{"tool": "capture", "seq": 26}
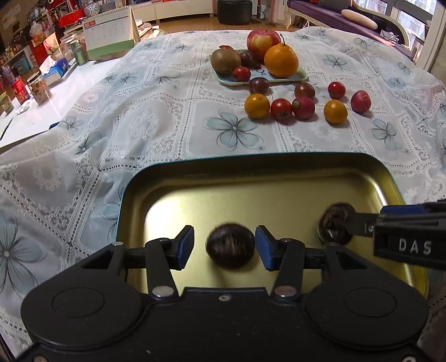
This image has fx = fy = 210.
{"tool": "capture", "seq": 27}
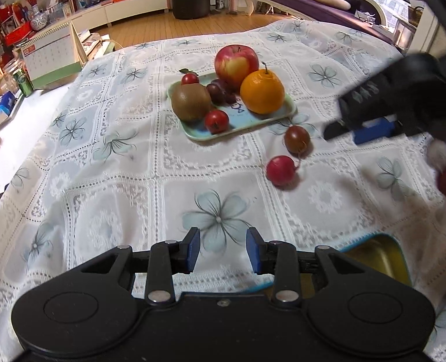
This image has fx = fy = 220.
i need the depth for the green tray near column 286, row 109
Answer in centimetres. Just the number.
32.8
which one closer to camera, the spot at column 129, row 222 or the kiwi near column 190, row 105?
spot at column 129, row 222
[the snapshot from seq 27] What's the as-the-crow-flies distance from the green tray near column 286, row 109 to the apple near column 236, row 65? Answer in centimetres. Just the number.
10.5
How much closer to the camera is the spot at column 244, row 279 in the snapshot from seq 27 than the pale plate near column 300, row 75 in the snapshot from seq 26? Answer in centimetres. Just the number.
17.2
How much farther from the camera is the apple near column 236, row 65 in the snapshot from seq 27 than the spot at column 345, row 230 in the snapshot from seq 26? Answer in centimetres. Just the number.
12.3
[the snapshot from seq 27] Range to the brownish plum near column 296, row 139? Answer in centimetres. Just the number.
26.9
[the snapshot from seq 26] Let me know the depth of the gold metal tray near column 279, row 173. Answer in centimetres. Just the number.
23.1
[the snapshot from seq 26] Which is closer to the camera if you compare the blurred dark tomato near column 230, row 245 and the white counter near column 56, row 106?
blurred dark tomato
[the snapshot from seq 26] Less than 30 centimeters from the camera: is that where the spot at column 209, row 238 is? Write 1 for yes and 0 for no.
1
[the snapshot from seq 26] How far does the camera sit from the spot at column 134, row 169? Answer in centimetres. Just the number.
24.3
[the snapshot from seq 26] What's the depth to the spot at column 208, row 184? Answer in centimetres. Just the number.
23.0
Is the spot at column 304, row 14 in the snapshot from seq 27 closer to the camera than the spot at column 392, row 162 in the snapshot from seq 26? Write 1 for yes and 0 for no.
0
